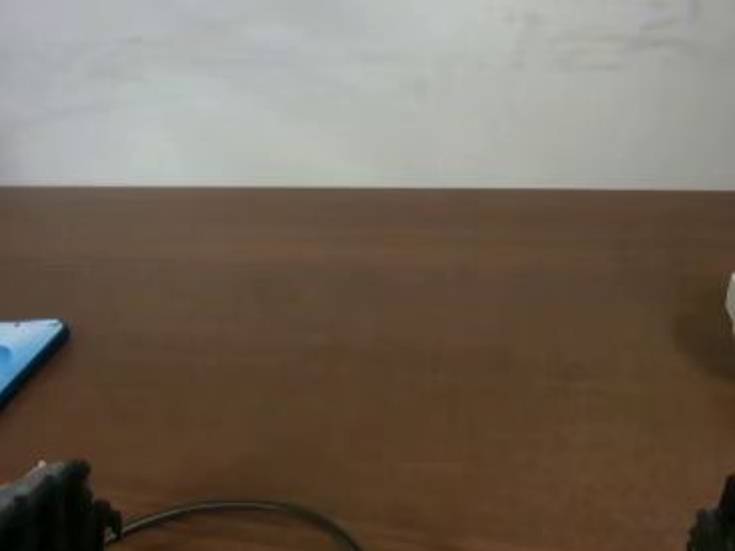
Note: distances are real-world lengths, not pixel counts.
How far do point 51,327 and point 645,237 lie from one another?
44.5 cm

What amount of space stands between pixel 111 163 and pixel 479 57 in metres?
0.392

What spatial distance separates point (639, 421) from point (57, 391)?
34.0 centimetres

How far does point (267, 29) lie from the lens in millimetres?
583

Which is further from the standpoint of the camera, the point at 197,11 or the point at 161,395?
the point at 197,11

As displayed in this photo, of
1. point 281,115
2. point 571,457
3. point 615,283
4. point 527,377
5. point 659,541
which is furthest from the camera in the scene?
point 281,115

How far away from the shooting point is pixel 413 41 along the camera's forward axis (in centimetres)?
56.2

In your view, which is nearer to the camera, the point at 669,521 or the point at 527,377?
the point at 669,521

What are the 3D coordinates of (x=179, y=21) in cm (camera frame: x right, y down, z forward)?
(-17.0, -23.2, 59.6)

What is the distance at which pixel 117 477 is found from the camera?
1.114ft

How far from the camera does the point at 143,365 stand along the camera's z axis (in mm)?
421

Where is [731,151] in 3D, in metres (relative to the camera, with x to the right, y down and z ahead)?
(0.325, -0.111, 0.554)

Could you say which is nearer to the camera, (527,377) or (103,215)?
(527,377)

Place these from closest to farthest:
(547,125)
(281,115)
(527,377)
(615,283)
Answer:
1. (527,377)
2. (615,283)
3. (547,125)
4. (281,115)

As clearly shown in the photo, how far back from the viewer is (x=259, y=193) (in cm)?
65.2

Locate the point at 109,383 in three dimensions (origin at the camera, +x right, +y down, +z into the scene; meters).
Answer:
(-0.157, 0.066, 0.408)

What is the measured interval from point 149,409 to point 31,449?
0.062 metres

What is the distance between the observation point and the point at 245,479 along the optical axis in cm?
33.1

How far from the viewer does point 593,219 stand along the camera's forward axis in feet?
1.788

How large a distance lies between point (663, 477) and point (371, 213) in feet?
1.165

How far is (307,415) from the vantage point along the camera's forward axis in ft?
1.205

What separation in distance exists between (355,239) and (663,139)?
289mm

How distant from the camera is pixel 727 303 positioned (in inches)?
16.10
